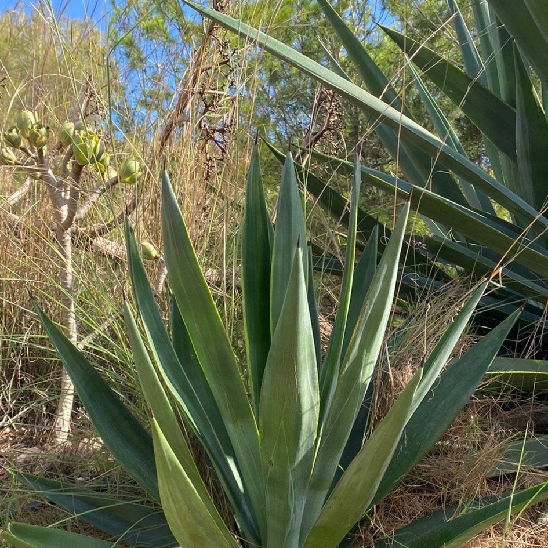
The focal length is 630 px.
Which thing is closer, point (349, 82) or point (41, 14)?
point (349, 82)

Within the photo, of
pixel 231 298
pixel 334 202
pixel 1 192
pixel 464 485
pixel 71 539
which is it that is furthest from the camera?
pixel 1 192

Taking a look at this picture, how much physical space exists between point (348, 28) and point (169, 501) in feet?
4.45

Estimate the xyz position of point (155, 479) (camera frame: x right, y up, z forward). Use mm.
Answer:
(-204, -351, 1111)

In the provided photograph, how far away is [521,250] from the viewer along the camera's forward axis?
3.96 feet

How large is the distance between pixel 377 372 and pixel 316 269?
539mm

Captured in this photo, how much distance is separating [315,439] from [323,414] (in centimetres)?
14

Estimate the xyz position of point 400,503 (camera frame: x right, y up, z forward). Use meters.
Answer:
(0.25, -0.45, 1.27)

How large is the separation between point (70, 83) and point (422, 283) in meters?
1.56

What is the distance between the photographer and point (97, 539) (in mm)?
963

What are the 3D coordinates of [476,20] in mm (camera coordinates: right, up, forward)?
(702, 876, 2097)

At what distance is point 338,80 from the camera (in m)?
1.24

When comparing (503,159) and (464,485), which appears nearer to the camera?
(464,485)

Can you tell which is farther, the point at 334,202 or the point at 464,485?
the point at 334,202

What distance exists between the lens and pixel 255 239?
3.90 feet

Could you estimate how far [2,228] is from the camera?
6.35 feet

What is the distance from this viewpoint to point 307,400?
897 millimetres

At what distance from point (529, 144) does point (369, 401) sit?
0.73 meters

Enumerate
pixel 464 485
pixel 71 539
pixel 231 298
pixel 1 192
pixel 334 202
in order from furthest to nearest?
pixel 1 192
pixel 334 202
pixel 231 298
pixel 464 485
pixel 71 539

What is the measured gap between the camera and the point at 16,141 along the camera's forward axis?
1849 millimetres

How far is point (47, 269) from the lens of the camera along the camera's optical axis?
1892 mm

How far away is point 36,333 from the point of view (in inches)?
73.7

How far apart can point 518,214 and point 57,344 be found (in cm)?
109
